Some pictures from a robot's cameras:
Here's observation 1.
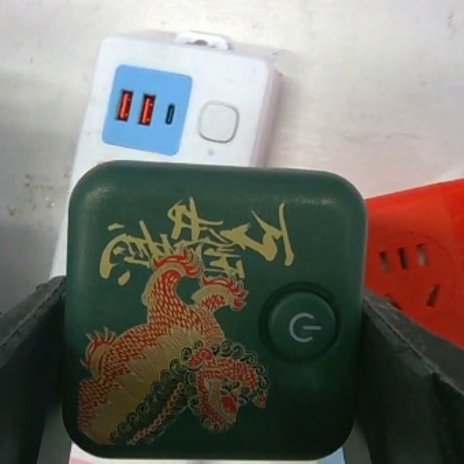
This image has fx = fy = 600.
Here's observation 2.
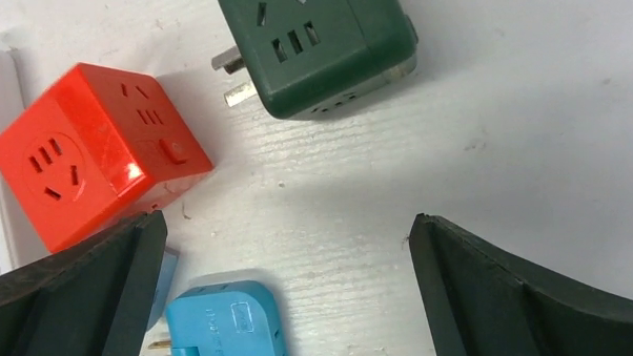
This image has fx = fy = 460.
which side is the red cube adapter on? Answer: Left.
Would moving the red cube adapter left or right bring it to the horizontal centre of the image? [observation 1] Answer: Left.
